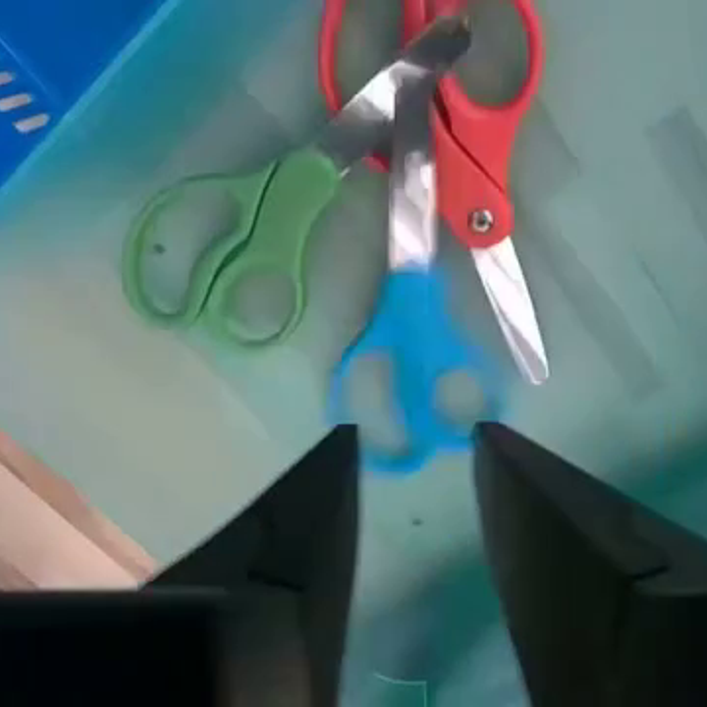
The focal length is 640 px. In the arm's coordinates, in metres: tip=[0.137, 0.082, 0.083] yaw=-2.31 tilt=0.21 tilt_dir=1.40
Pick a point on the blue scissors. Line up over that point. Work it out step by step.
Blue scissors: pixel (415, 334)
Where the gripper would land: (460, 274)
Error right in the image ~ -0.013 m
Error up in the image ~ -0.020 m
Image right, in the arm's axes = (cos(yaw), sin(yaw)) = (cos(-2.31), sin(-2.31)) = (-0.674, -0.739)
Image up, in the arm's axes = (-sin(yaw), cos(yaw)) = (0.739, -0.674)
Move = error right * image right + error up * image up = -0.013 * (-0.674, -0.739) + (-0.020) * (0.739, -0.674) = (-0.006, 0.023) m
Target = tip + move = (0.137, 0.082) + (-0.006, 0.023) = (0.131, 0.105) m
Length of the move = sqrt((-0.006)**2 + 0.023**2) = 0.024 m
Lined up before the move (within 0.02 m)? 0.024 >= 0.02, so no
